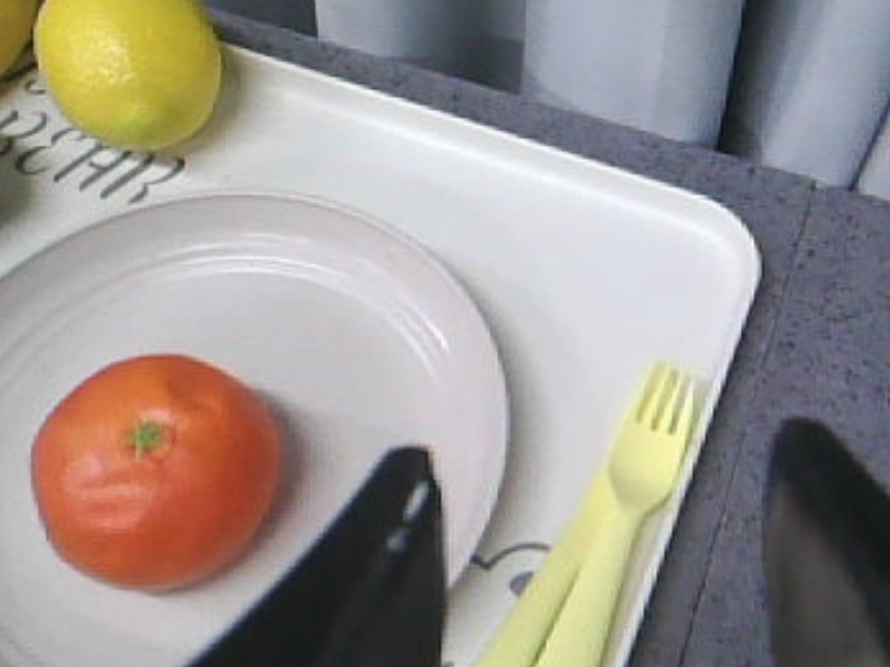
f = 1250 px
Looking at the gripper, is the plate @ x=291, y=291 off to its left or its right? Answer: left
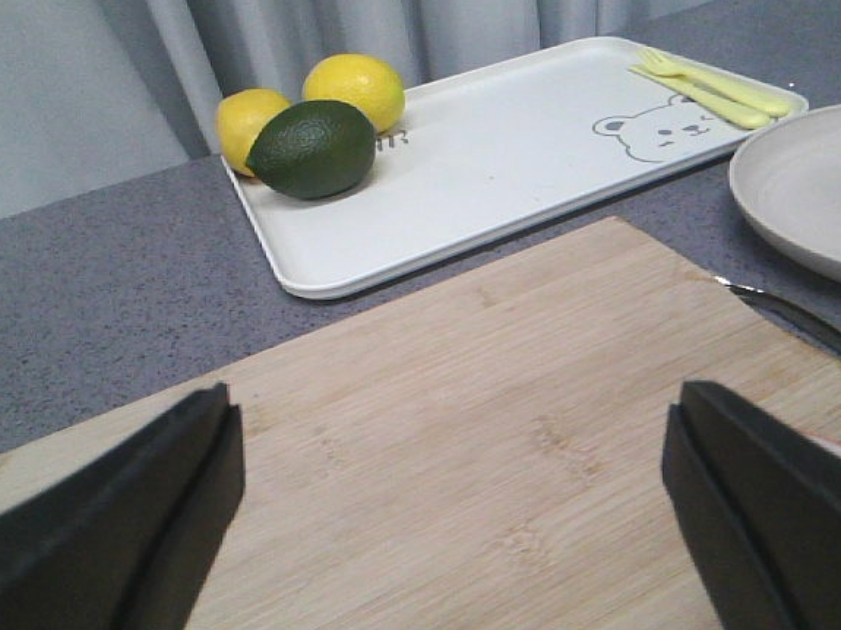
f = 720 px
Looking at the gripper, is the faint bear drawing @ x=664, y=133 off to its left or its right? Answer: right
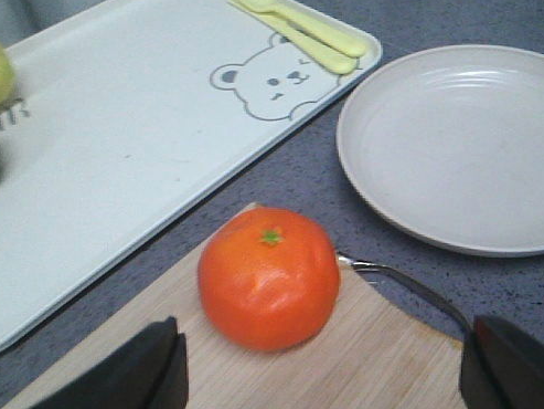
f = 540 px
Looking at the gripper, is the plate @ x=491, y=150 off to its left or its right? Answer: right
